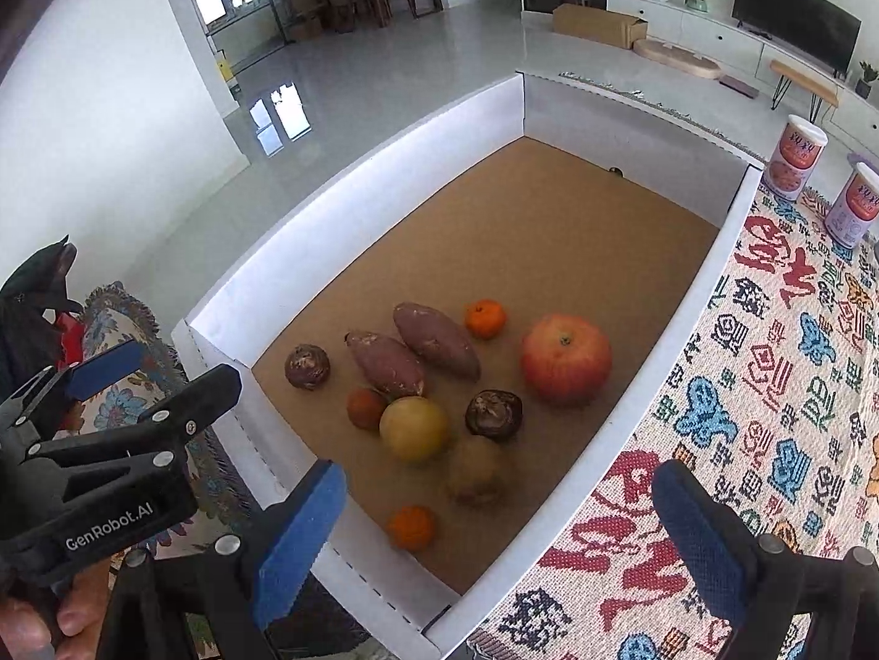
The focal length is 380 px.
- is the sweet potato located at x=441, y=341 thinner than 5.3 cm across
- Yes
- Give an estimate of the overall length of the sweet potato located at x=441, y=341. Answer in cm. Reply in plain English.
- The estimate for the length of the sweet potato located at x=441, y=341 is 9 cm.
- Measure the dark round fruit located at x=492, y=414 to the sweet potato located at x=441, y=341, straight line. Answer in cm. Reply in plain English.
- A straight line from the dark round fruit located at x=492, y=414 to the sweet potato located at x=441, y=341 would be 7 cm long.
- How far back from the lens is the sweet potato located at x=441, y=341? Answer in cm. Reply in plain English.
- Measured from the camera, the sweet potato located at x=441, y=341 is 28 cm away.
